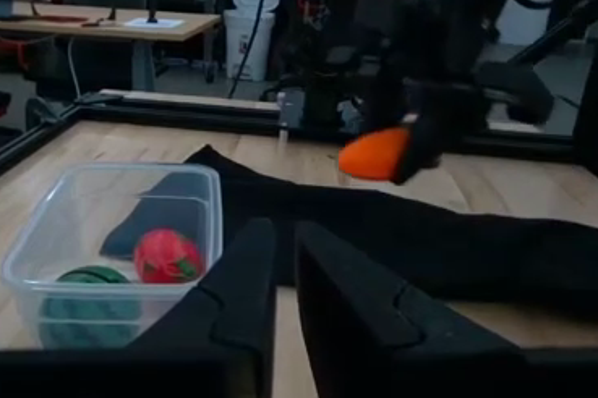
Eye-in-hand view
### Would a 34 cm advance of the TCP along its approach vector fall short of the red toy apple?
No

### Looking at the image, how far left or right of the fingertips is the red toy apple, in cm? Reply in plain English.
To be in line with the red toy apple, the fingertips should slide 6.4 cm left.

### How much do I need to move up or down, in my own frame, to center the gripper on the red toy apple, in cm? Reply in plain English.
For the arm to point straight at the red toy apple, its up/down shift in the gripper's own frame is 14.8 cm down.

